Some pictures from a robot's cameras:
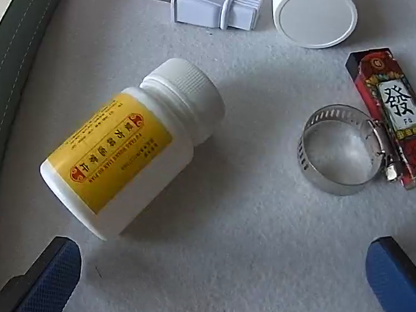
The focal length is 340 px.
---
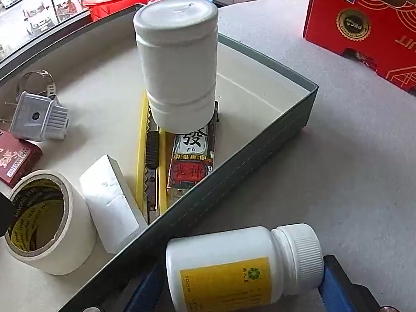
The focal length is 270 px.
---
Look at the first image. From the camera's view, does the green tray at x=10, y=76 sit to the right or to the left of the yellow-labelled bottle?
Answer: left
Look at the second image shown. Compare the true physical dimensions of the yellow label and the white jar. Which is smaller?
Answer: yellow label
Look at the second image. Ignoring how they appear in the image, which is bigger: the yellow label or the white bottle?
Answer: white bottle
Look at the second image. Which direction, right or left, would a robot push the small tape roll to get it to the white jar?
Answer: right
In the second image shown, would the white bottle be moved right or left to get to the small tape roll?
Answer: left
